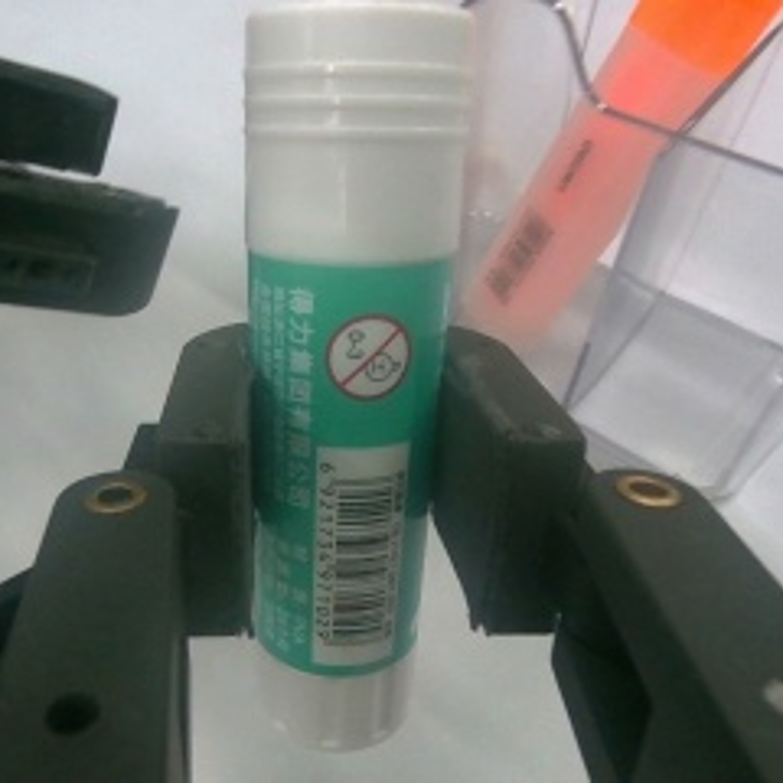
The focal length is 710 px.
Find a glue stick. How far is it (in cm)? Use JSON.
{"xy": [353, 73], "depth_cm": 7.8}
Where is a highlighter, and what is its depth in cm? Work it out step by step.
Position in the image: (686, 40)
Endpoints: (565, 122), (642, 178)
Size in the image = sqrt((642 - 565)**2 + (178 - 122)**2) = 95 px
Actual size ~ 1.7 cm
Depth = focal length * actual size / size in the image = 710 * 1.7 / 95 = 12.7 cm
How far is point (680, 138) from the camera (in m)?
0.115
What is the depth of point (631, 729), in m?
0.065
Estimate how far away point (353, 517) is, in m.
0.092
